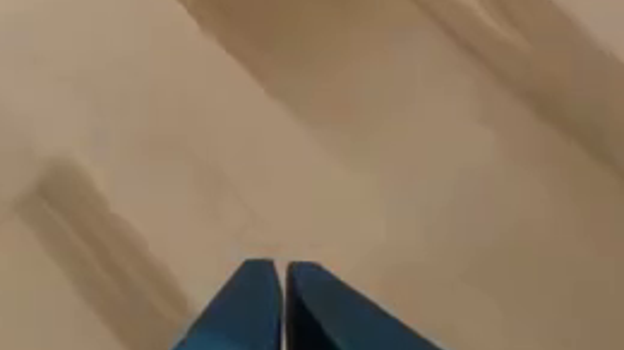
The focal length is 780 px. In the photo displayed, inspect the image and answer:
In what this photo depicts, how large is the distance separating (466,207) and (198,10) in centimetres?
7.6

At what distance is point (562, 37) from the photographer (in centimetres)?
17.0

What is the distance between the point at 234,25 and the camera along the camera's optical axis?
0.597 ft

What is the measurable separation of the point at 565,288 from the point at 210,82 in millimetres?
88

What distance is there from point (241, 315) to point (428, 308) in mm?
85

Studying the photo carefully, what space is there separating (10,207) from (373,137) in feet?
0.288

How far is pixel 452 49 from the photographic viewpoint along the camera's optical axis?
0.173 metres

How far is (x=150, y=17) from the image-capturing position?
0.609ft

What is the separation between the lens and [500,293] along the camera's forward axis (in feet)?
0.534

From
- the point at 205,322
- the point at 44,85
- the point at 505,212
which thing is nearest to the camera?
the point at 205,322

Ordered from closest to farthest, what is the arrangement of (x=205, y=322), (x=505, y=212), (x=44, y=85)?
(x=205, y=322), (x=505, y=212), (x=44, y=85)

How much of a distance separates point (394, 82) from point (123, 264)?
0.073m

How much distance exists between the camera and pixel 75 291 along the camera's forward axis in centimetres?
17.7

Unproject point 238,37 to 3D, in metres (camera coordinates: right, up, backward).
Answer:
(-0.017, 0.032, -0.181)

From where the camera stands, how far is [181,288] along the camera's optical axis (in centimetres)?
17.3

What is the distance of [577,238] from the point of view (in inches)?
6.40

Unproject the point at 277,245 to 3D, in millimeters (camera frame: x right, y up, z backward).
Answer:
(-8, -15, -172)

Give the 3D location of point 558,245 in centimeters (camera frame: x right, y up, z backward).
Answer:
(4.9, -1.4, -16.3)

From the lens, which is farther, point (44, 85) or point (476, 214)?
point (44, 85)

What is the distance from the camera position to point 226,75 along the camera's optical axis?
0.592 feet

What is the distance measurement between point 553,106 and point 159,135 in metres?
0.086

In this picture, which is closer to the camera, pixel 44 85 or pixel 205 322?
pixel 205 322
